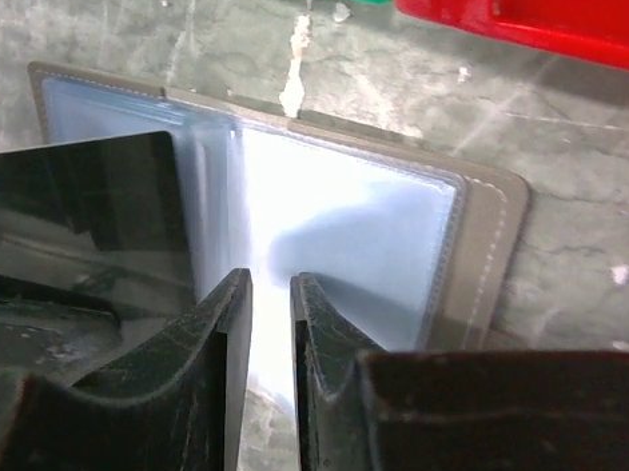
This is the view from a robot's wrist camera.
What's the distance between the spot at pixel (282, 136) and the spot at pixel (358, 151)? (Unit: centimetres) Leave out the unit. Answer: 2.2
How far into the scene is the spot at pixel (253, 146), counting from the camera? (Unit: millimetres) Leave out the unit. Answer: 145
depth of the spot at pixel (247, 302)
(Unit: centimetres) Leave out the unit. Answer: 14.8
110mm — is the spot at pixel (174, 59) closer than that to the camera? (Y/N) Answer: N
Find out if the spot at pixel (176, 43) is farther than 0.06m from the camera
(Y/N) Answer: Y
